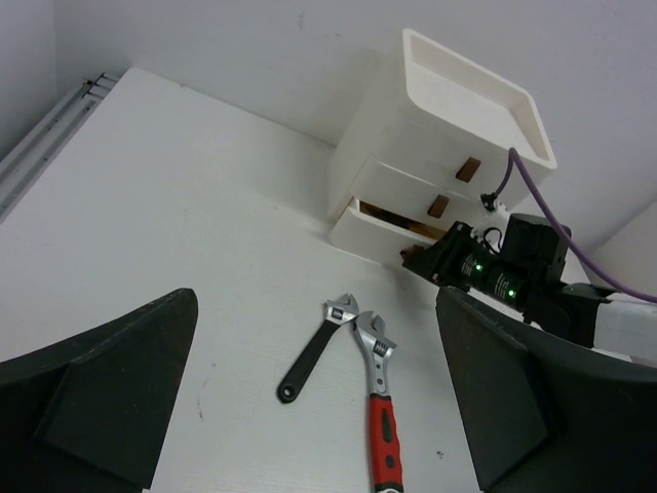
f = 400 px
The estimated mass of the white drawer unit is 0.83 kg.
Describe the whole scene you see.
A white tabletop holds two adjustable wrenches, one with a black handle and one with a red and black handle. Behind them is a small white drawer unit with brown handles, and its bottom drawer is slightly open. Another black robot arm with a purple cable reaches in from the right to that drawer, while two dark gripper fingers frame the near edge of the view.
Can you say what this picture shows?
Two adjustable wrenches lie on a white table near a small white drawer unit, with a black robot gripper at the unit's lowest drawer.
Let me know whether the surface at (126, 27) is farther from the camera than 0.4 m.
yes
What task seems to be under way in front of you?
Opening or closing a drawer
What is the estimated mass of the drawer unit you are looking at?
0.83 kg
